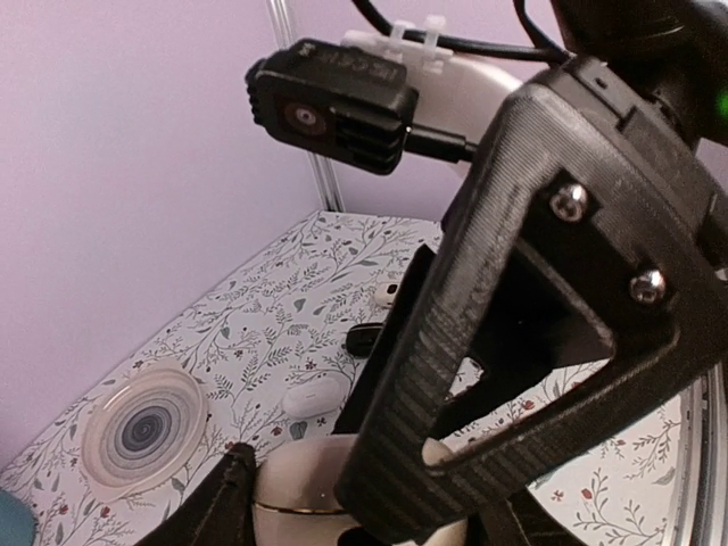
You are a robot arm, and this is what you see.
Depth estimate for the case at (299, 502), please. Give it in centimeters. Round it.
Approximately 7 centimeters.

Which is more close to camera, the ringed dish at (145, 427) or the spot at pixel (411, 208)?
Closer: the ringed dish at (145, 427)

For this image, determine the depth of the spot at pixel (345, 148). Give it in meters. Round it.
Depth: 0.13 meters.

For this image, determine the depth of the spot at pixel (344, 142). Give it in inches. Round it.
That's 5 inches.

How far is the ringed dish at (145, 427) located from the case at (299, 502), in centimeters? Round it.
That's roughly 43 centimeters.

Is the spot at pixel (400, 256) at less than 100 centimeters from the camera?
yep

